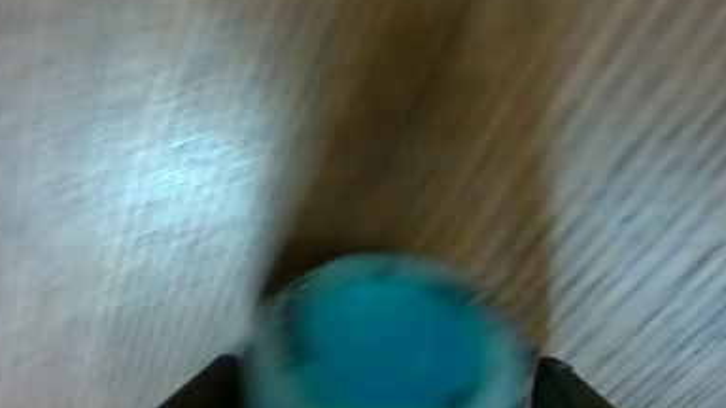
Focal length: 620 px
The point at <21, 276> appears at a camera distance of 0.105 m.
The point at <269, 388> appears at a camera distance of 0.090 m.
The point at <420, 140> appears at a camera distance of 0.080 m.
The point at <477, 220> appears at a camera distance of 0.086 m.
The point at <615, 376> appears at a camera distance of 0.101 m.
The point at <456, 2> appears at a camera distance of 0.069 m.
